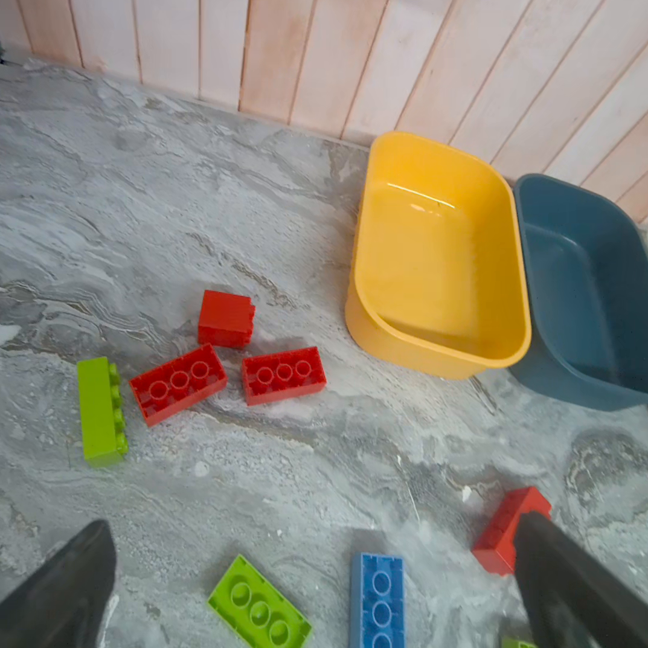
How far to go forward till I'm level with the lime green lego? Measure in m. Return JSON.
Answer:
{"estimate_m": 0.149}
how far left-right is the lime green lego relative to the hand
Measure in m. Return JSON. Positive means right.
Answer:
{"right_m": -0.142}
